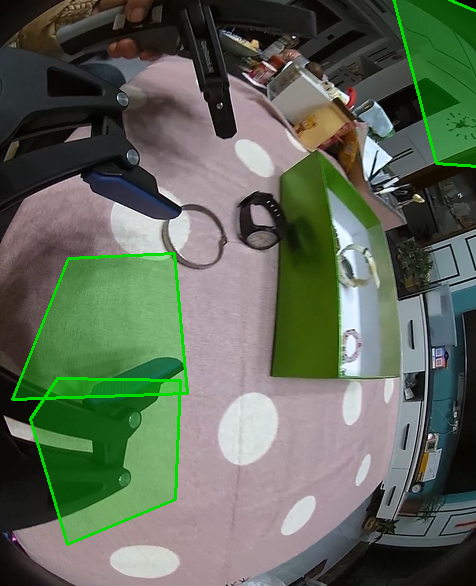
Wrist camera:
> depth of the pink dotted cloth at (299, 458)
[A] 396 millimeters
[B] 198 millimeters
[B]
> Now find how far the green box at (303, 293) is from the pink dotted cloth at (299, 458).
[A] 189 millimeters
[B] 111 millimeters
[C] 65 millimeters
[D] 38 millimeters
[A]
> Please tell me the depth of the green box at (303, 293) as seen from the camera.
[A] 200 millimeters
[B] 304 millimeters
[A]
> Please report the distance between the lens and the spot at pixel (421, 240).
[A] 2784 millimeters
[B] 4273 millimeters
[A]
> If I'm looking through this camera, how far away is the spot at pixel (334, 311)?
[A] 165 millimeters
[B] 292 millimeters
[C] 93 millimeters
[A]
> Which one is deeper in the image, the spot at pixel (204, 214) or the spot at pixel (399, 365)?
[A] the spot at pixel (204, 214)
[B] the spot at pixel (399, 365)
[B]
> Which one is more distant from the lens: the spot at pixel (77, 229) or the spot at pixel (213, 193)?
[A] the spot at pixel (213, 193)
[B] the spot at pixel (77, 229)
[A]
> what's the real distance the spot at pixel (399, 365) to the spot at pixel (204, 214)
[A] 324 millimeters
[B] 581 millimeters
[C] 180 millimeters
[A]
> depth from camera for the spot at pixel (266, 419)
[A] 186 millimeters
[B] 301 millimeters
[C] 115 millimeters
[A]
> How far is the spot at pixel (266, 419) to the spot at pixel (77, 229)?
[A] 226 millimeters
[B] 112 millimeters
[A]
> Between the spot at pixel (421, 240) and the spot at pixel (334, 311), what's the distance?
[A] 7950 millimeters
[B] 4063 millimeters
[B]
